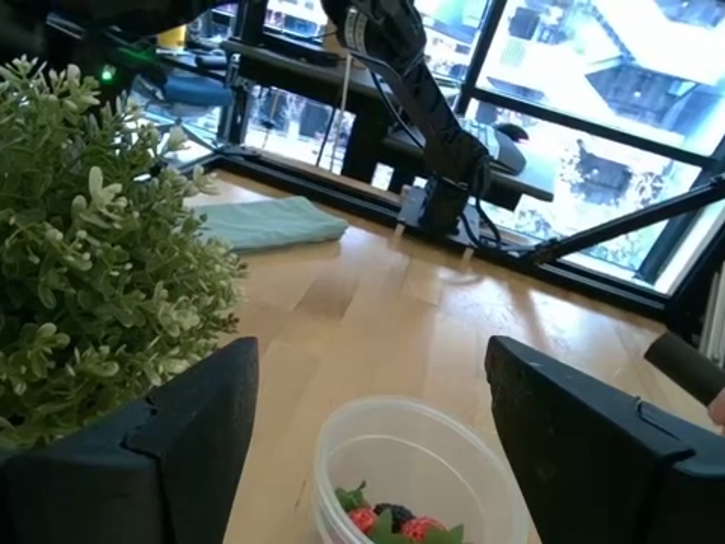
### The bushy green potted plant near 0,241 sits on which side of the fingers, left or right?
left

### Determine the axial distance between the fingertips and the bushy green potted plant near 0,241. Use centimetres. Leave out the unit.
6.5

### State the up/down offset of the bushy green potted plant near 0,241 from the gripper's pointing line in the gripper's frame. Use centimetres. Leave out the unit. Count up as positive.
+1.0

